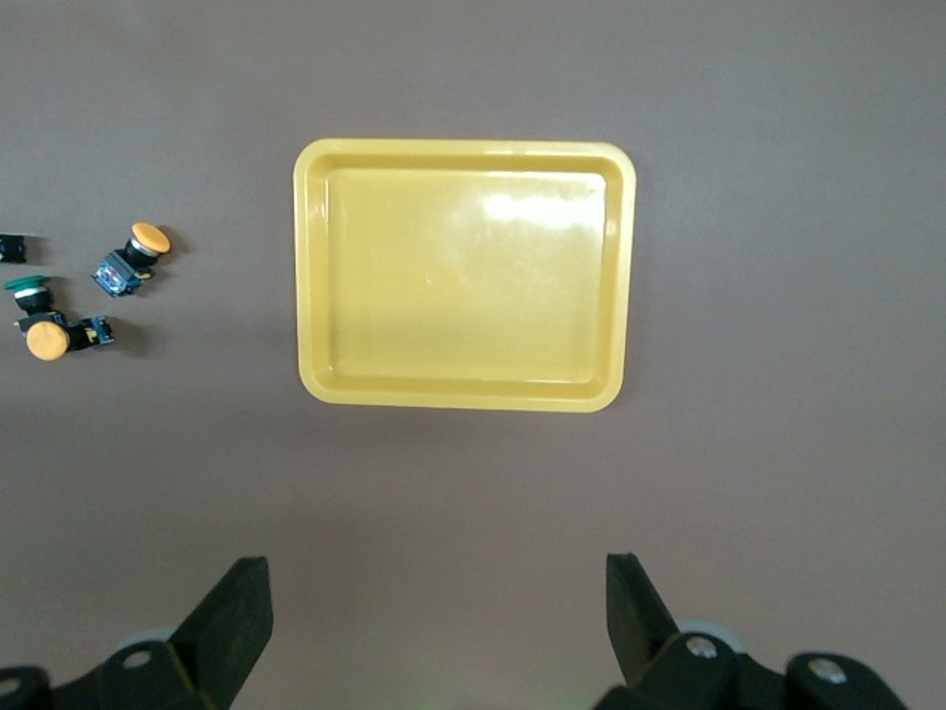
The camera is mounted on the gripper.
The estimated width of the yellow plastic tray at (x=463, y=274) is 13 inches.
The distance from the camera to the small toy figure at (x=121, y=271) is 23 inches.
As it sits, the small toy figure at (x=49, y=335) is 3 inches tall.
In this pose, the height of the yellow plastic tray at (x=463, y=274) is 1 inch.
